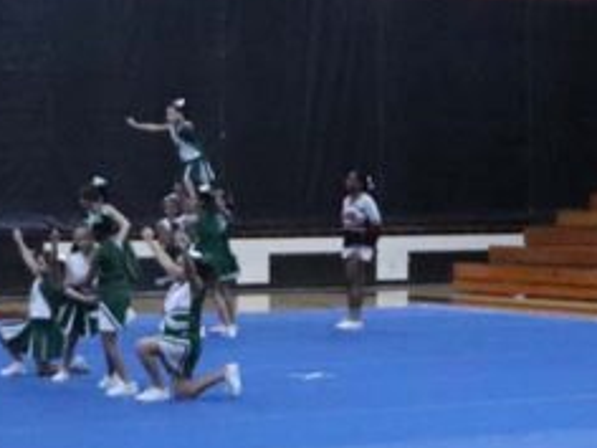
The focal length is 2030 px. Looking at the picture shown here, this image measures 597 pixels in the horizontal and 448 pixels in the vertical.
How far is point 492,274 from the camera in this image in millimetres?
32598

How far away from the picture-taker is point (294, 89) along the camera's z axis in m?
34.2

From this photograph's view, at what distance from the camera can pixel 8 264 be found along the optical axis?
32370 millimetres

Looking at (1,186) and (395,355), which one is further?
(1,186)

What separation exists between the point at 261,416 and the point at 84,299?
294 centimetres

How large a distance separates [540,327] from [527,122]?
38.1 ft

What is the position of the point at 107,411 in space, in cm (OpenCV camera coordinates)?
(-149, 147, 1599)

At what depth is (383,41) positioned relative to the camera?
34753mm

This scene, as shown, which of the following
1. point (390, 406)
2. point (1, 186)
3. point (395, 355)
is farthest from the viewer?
point (1, 186)

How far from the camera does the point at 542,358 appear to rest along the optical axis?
20.4 meters

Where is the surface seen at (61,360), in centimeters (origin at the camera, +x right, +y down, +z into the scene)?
(-215, 125, 1870)

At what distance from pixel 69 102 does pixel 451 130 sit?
22.5 ft

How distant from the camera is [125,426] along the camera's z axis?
15.0 meters

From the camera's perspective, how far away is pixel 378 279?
35.0 meters

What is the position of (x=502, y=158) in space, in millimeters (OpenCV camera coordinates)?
(3603, -1166, 35742)

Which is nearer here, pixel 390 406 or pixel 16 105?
pixel 390 406

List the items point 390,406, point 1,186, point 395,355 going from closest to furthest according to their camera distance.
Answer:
point 390,406
point 395,355
point 1,186

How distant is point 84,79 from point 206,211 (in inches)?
426

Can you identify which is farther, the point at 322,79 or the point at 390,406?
the point at 322,79

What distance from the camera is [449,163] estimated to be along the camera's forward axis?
116ft

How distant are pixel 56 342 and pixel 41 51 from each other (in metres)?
14.6

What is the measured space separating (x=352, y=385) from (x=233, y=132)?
1636 cm

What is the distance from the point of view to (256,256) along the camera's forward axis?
33826 millimetres
